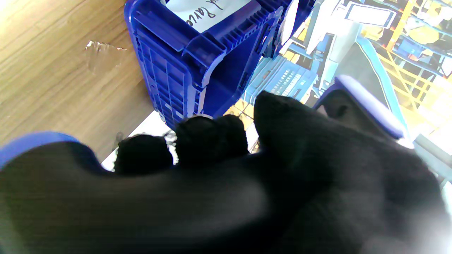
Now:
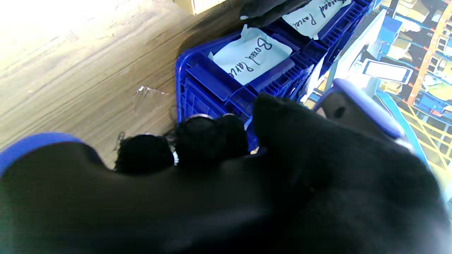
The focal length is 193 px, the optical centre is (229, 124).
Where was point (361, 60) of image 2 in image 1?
[344, 4]
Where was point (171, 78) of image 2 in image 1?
[125, 30]
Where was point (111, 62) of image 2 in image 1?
[41, 13]
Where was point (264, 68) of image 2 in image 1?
[227, 13]
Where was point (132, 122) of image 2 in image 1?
[92, 83]
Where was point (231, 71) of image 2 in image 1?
[189, 18]
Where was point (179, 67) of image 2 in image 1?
[129, 16]
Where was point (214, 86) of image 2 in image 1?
[168, 36]
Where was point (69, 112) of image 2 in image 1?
[7, 74]
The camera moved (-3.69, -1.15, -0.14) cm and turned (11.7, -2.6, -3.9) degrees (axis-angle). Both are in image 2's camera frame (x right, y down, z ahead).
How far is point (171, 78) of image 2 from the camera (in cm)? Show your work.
In image 1: (125, 30)
Lens distortion: small
With the camera's turn undone = (125, 30) rotated by (-11.7, 2.6, 3.9) degrees = (148, 71)
Parallax in x = 148 - 171 = -23 px
Pixels from centre = 148 - 229 = -81 px
Depth = (focal length · move right - pixels from centre · move ahead) / parallax = (193 · (-3.69) - (-81) · (-0.14)) / (-23) = (-712.17 - 11.34) / (-23) = -723.51 / (-23) = 31.5 cm
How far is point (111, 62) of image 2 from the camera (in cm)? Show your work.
In image 1: (41, 13)
Lens distortion: too large to triangulate
Estimated depth ≈ 21.2 cm
